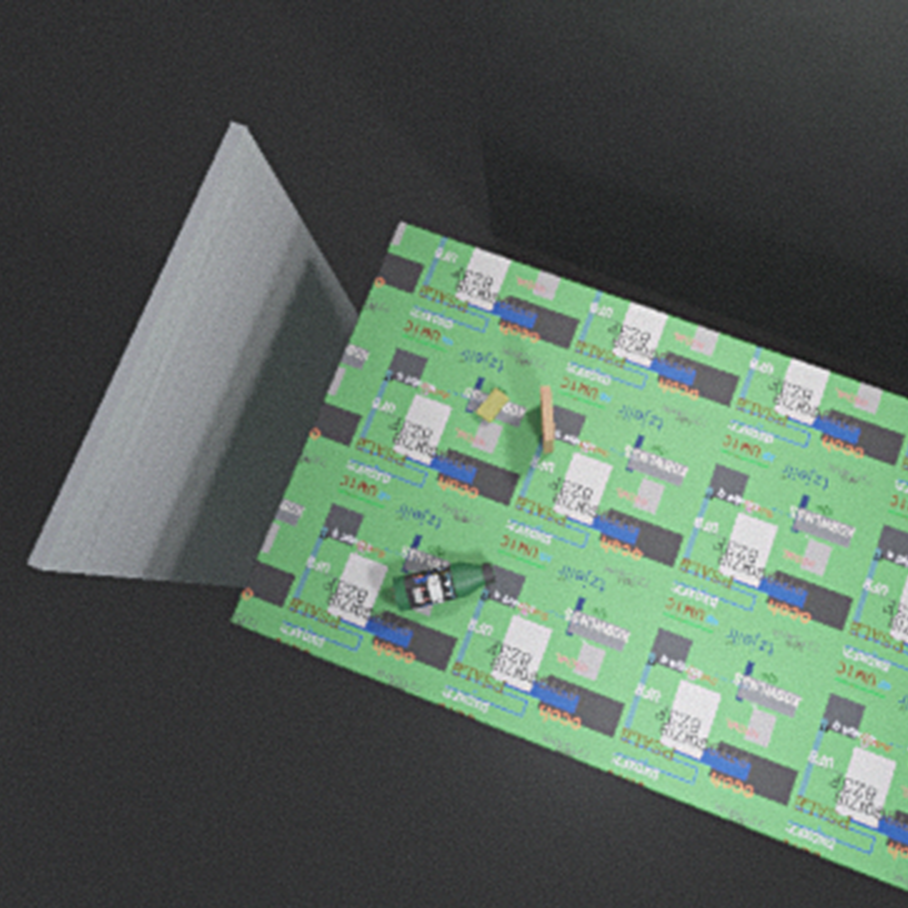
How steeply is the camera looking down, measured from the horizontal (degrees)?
78
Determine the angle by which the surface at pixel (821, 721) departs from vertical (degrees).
90
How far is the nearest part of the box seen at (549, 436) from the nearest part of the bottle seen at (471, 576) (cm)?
16.3
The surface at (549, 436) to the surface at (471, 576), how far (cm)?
20.6
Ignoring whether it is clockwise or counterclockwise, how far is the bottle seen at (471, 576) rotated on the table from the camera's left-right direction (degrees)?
12
